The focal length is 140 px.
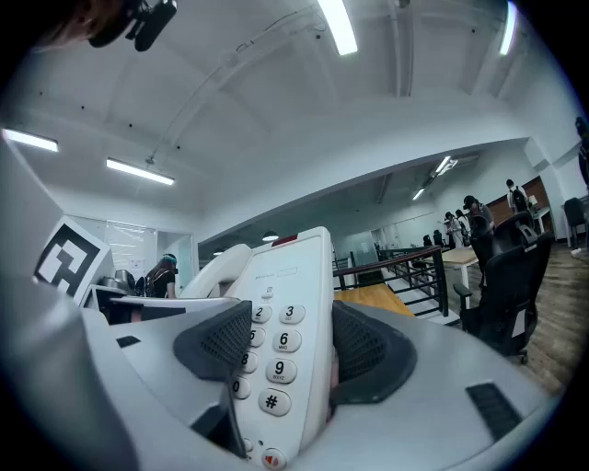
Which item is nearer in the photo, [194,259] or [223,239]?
[194,259]

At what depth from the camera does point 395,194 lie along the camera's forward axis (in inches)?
213.55

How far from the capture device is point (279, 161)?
2351 mm

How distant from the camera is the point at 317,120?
205.8 centimetres

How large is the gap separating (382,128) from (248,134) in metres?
2.389

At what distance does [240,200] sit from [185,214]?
5.971 feet

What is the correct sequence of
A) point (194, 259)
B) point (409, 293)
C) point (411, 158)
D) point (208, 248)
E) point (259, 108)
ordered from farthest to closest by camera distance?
point (208, 248) → point (194, 259) → point (409, 293) → point (259, 108) → point (411, 158)

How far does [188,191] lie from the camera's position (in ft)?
10.641

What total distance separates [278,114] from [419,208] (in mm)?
7219

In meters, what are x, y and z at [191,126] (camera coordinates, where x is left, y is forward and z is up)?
(1.836, 1.800, 1.921)

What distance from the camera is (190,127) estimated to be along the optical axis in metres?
1.807

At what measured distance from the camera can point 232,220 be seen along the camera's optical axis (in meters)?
2.733

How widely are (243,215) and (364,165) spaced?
7.363 feet

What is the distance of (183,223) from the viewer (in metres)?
3.017

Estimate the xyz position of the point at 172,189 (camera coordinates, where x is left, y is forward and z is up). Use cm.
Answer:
(313.4, 283.7, 113.1)

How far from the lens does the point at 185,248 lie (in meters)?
3.141

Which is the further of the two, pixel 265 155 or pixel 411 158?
pixel 265 155
